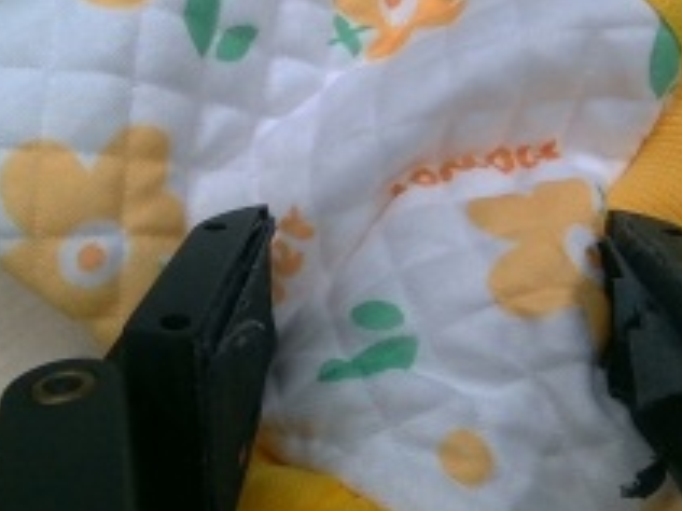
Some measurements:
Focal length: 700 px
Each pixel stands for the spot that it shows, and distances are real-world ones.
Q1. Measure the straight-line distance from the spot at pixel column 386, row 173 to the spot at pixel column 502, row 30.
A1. approx 2.6 centimeters

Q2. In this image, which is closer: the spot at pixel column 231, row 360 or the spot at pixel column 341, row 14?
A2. Should be the spot at pixel column 231, row 360.

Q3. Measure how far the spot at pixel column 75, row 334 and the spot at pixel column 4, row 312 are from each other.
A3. I get 1.3 centimeters.

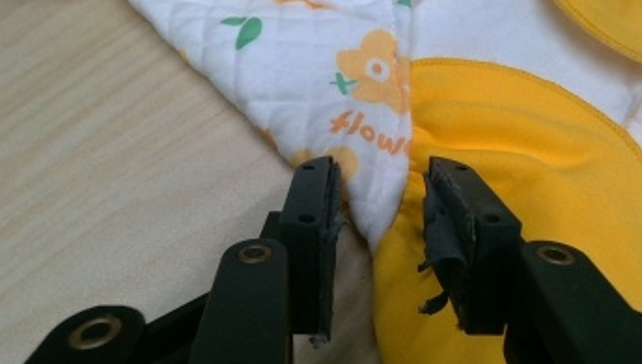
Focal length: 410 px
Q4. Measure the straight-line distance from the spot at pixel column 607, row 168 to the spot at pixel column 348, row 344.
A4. approx 9.0 centimeters

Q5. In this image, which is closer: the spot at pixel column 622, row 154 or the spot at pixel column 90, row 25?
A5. Should be the spot at pixel column 622, row 154.

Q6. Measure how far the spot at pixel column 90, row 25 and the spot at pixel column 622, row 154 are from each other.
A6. I get 17.9 centimeters.

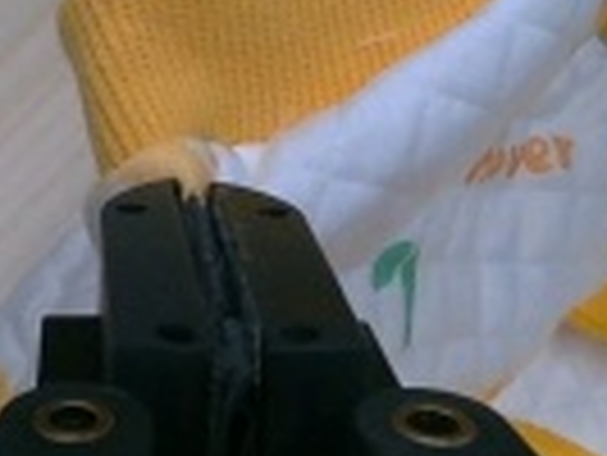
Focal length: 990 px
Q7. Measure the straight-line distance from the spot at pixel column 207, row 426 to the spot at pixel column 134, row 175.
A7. approx 3.5 centimeters

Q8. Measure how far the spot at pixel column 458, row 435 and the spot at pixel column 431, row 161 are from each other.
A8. I get 5.3 centimeters.

